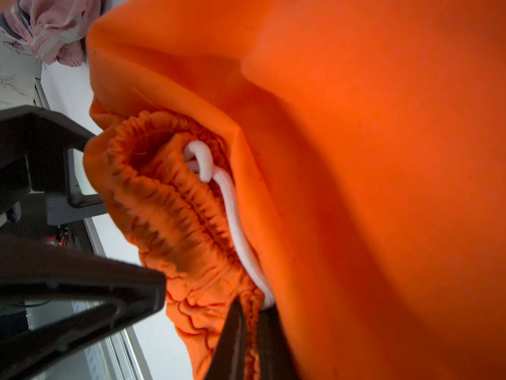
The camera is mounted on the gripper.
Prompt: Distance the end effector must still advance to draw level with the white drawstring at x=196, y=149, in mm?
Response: 21

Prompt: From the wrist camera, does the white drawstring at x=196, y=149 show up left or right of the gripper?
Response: left

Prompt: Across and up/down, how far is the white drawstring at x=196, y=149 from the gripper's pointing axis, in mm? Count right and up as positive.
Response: (-20, 63)

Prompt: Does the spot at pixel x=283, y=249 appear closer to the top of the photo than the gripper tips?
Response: yes

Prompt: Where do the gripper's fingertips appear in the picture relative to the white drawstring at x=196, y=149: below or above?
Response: below

